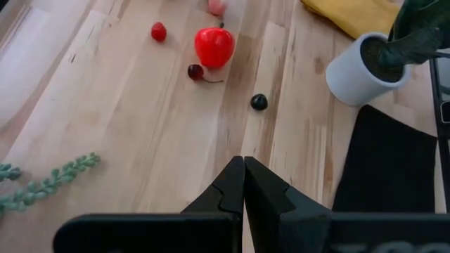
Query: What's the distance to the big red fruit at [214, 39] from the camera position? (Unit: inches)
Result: about 12.2 in
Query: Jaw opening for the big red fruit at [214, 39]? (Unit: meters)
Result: about 0.054 m
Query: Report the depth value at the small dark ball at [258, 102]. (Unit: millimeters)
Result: about 332 mm
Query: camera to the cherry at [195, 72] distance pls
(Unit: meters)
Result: about 0.323 m
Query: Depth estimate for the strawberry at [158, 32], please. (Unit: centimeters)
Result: about 32.9 cm
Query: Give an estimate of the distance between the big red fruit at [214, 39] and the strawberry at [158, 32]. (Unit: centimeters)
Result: about 8.7 cm
